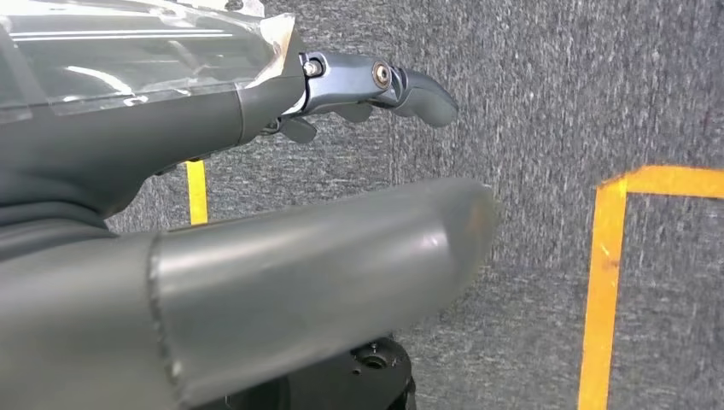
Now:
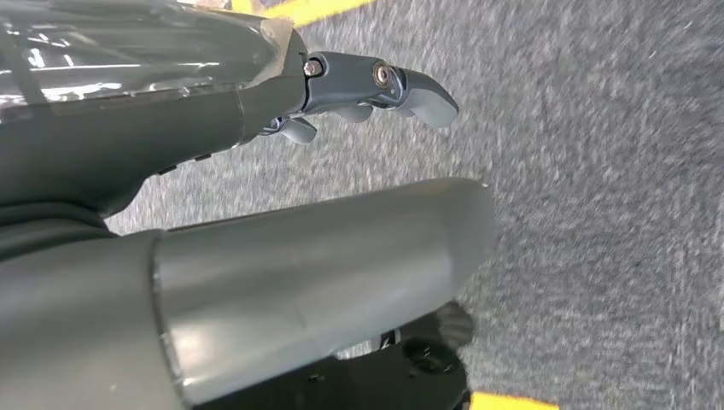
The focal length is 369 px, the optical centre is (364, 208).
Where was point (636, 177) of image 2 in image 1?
[552, 225]
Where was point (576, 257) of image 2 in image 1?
[502, 291]
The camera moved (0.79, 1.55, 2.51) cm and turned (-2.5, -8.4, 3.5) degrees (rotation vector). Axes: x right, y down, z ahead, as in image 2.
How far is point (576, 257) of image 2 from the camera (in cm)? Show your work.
Match in image 1: (502, 291)
Lens distortion: small
With the camera's turn undone = (502, 291) rotated by (2.5, 8.4, -3.5) degrees = (571, 269)
Shift in y = 269 - 257 = 12 px
Pixels from centre = 269 - 208 = 61 px
Depth = (focal length * move down - pixels from centre * move ahead) / shift = (369 * 1.55 - 61 * 2.51) / 12 = (571.95 - 153.11) / 12 = 418.84 / 12 = 34.9 cm
